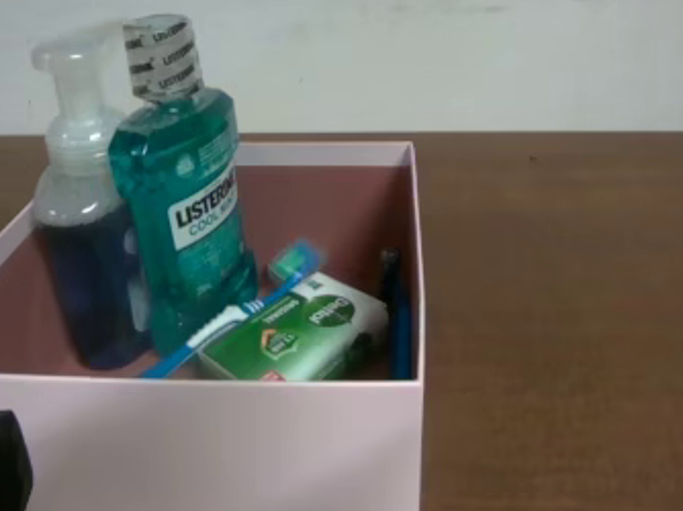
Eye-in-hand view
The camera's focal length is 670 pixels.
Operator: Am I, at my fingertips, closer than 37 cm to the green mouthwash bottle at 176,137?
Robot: yes
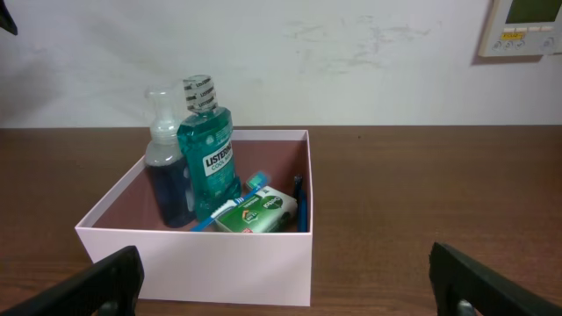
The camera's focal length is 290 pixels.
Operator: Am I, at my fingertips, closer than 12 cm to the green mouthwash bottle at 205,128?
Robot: no
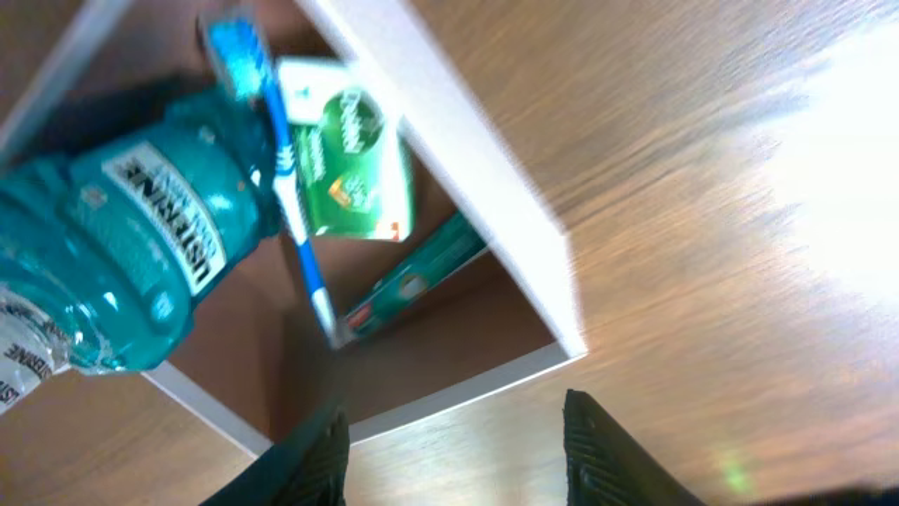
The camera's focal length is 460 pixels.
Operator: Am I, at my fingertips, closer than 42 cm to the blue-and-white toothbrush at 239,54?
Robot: yes
